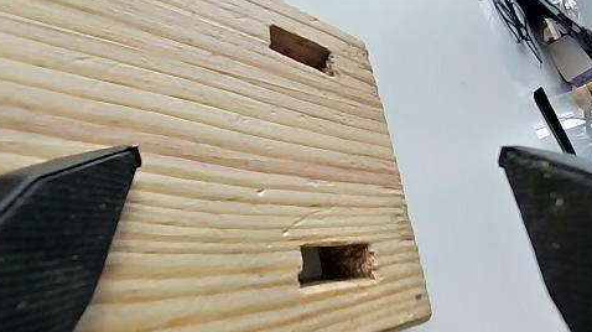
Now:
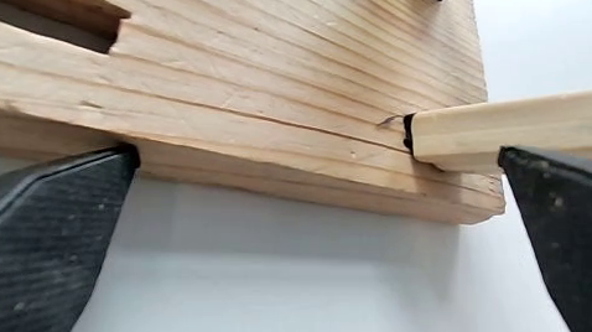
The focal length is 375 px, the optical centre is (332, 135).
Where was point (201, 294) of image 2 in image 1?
out of view
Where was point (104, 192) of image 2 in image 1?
on the gripper
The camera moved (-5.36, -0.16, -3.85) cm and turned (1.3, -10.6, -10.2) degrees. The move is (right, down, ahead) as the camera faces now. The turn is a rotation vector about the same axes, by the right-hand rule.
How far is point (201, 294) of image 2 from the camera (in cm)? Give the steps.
In image 1: out of view, so can't triangulate
Depth by eye ≈ 9.8 cm
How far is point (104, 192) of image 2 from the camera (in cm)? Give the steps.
In image 1: it moves with the camera, so can't triangulate
Depth by eye ≈ 7.6 cm
